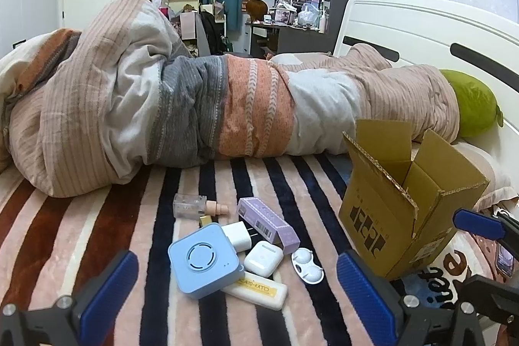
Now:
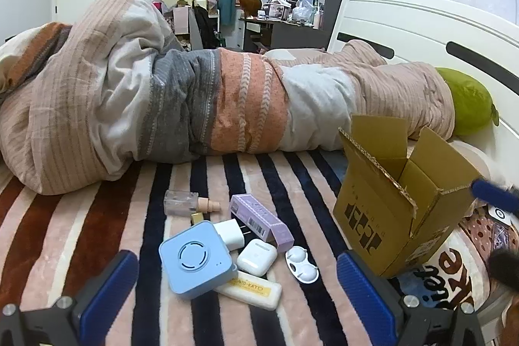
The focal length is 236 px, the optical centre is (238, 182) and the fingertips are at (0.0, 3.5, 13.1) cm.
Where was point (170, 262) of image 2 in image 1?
[179, 262]
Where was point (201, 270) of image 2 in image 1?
[208, 271]
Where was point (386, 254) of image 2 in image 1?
[390, 256]
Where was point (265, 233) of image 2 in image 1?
[271, 235]
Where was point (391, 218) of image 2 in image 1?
[394, 220]
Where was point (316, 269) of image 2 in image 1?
[321, 270]
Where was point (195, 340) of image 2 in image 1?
[201, 339]
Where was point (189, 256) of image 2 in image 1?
[198, 257]
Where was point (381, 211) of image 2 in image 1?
[384, 213]
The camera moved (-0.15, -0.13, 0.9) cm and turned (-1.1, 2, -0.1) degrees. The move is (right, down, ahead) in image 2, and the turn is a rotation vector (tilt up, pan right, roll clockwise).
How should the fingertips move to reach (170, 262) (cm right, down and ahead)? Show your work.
Match in image 1: (179, 262)
Lens distortion: small
Corrected for the turn = (179, 262) rotated by (1.1, -2, 0.1) degrees = (170, 258)
Shift in y = 258 - 262 = -4 px, too small to triangulate
Depth ~ 26.7 cm
Right of the camera ~ -8.2 cm
Down from the camera ~ 9.8 cm
From the fingertips = (right, down, depth) - fingertips = (-8.2, 9.8, 26.7) - (0.0, 3.5, 13.1) = (-8.2, 6.3, 13.6) cm
Would closing now pinch that exact spot? no
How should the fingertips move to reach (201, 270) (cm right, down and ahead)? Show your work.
Match in image 1: (208, 271)
Lens distortion: small
Corrected for the turn = (208, 271) rotated by (1.1, -2, 0.1) degrees = (200, 266)
Shift in y = 266 - 270 = -4 px, too small to triangulate
Depth ~ 25.4 cm
Right of the camera ~ -4.3 cm
Down from the camera ~ 10.1 cm
From the fingertips = (right, down, depth) - fingertips = (-4.3, 10.1, 25.4) - (0.0, 3.5, 13.1) = (-4.3, 6.6, 12.3) cm
Would closing now pinch that exact spot? no
